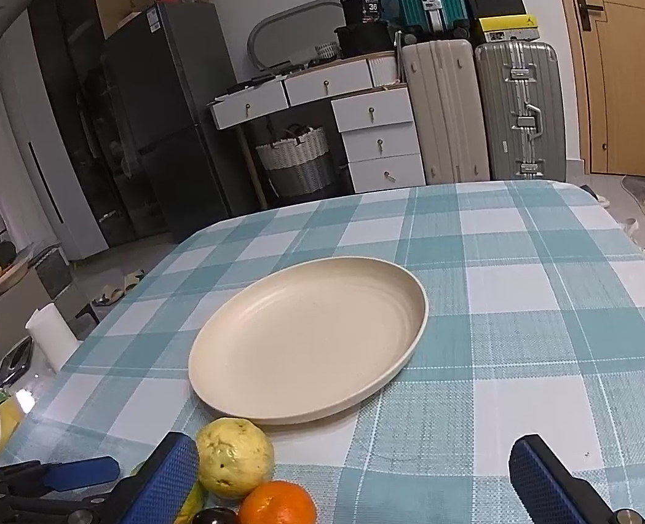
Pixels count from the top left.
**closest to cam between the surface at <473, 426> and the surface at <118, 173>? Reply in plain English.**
The surface at <473, 426> is nearer.

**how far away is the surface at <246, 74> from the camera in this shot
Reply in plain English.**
Roughly 84.4 inches from the viewpoint.

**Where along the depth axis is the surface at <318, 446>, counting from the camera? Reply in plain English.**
The camera is 8.5 inches from the surface at <318, 446>.

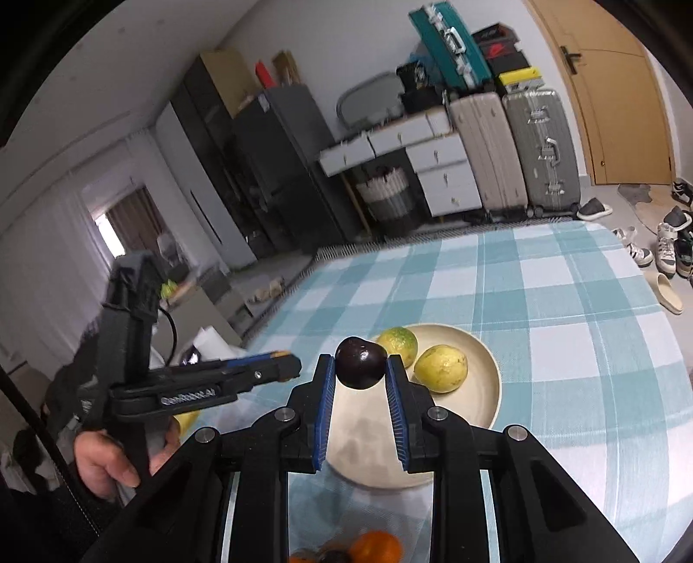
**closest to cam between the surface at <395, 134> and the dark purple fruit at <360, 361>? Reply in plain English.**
The dark purple fruit at <360, 361> is nearer.

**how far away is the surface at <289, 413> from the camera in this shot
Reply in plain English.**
Roughly 3.0 inches from the viewpoint.

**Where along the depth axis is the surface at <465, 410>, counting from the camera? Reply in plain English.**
The camera is 8.9 inches from the surface at <465, 410>.

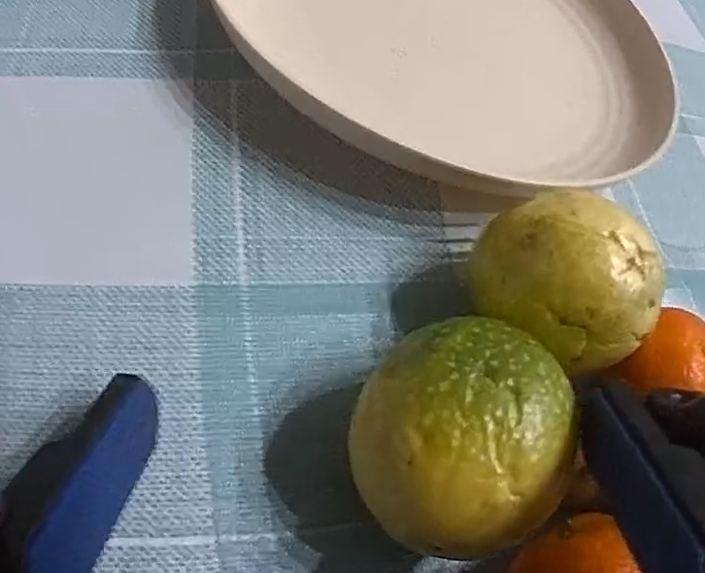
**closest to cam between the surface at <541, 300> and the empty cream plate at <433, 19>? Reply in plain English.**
The surface at <541, 300> is nearer.

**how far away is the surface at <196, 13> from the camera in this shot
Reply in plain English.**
Roughly 7.7 inches from the viewpoint.

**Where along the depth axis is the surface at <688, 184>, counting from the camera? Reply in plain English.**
The camera is 9.0 inches from the surface at <688, 184>.

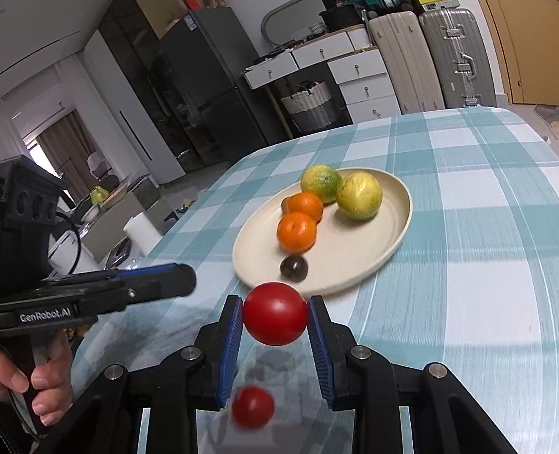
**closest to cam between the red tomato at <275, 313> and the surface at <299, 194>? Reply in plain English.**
The red tomato at <275, 313> is nearer.

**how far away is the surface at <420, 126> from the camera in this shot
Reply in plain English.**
Roughly 15.9 inches from the viewpoint.

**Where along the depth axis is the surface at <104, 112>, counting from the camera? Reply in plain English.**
The camera is 103.5 inches from the surface at <104, 112>.

